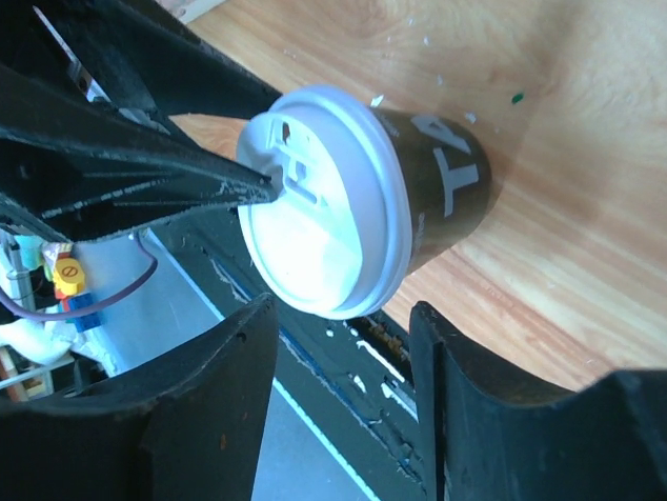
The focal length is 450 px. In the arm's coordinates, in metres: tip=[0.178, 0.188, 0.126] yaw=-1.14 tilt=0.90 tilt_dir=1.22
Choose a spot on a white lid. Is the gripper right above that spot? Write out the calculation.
White lid: pixel (326, 236)
Going straight down, the gripper lands at: (375, 290)
Gap right in the picture ≈ -0.016 m
Gap up in the picture ≈ 0.018 m
Picture right, in the arm's axes = (cos(yaw), sin(yaw)) = (cos(-1.14), sin(-1.14)) = (0.418, -0.909)
Picture up, in the arm's axes = (-sin(yaw), cos(yaw)) = (0.909, 0.418)
Move = gap right × picture right + gap up × picture up = -0.016 × (0.418, -0.909) + 0.018 × (0.909, 0.418) = (0.010, 0.022) m
Target = tip + move = (0.178, 0.188) + (0.010, 0.022) = (0.188, 0.210) m
Distance to move = √(0.010² + 0.022²) = 0.024 m
Lined up (within 0.02 m)? 0.024 ≥ 0.02, so no
